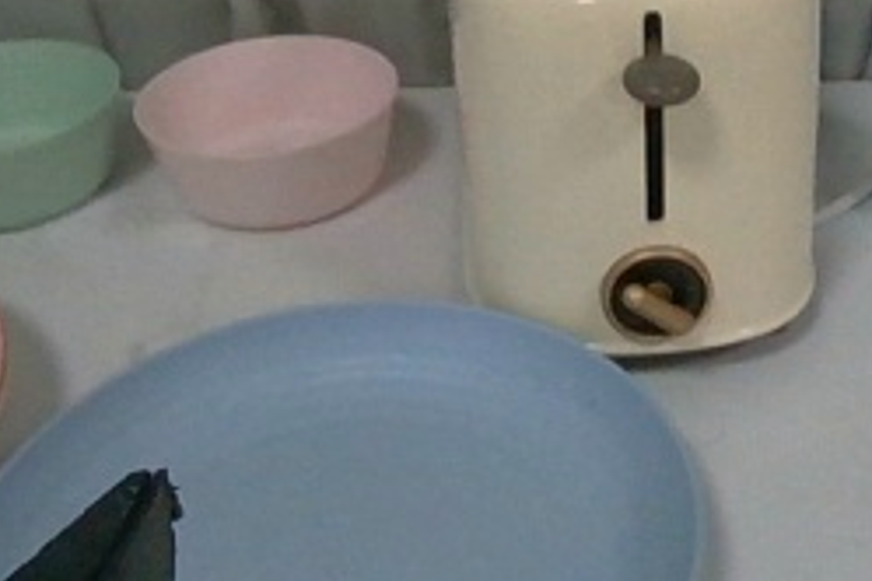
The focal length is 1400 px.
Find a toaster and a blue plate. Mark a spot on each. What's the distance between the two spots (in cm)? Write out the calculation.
Toaster: pixel (632, 47), depth ≈ 45.2 cm
Blue plate: pixel (446, 516), depth ≈ 45.6 cm
Difference across the image ≈ 16.4 cm
Depth difference = 45.6 − 45.2 = 0.4 cm
Straight-line distance = √(difference across the image² + depth difference²) = √(16.4² + 0.4²) = 16.4 cm
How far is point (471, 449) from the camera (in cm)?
48.4
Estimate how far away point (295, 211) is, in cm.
60.9
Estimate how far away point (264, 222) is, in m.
0.610
